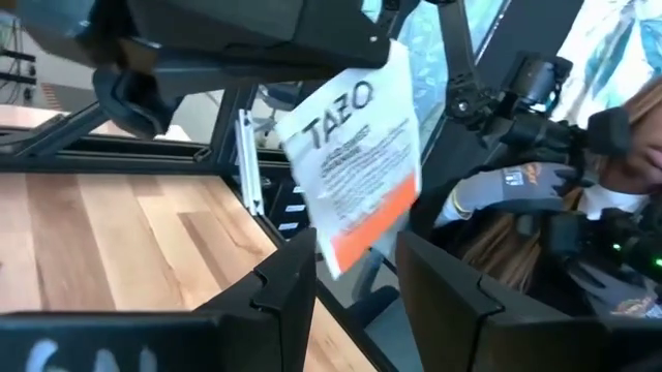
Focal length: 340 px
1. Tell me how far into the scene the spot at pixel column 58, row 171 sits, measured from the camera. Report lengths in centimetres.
around 39.0 cm
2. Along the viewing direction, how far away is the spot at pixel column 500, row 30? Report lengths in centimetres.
around 184.1 cm
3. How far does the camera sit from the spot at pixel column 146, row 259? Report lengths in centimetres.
around 32.8 cm
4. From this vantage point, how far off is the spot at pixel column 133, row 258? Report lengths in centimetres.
around 32.3 cm
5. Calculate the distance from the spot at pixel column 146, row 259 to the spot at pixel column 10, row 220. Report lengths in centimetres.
around 12.2 cm
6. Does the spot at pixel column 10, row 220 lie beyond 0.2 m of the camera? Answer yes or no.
yes
